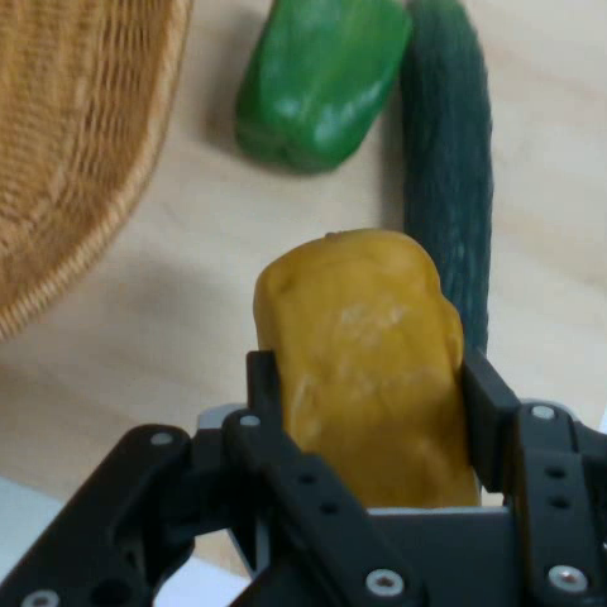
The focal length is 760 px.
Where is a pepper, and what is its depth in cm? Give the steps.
Location: (325, 60)
Endpoints: (253, 55), (383, 100)
Span in pixels = √((383 − 253)² + (100 − 55)²) = 138 px
Physical span ≈ 5.9 cm
Distance from the camera = focal length × physical span ÷ span in pixels = 760 × 5.9 ÷ 138 = 32.5 cm
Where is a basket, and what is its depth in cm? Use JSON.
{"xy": [0, 138], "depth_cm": 35.8}
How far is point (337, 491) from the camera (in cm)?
11.4
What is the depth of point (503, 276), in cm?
37.1
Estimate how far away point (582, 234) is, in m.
0.38
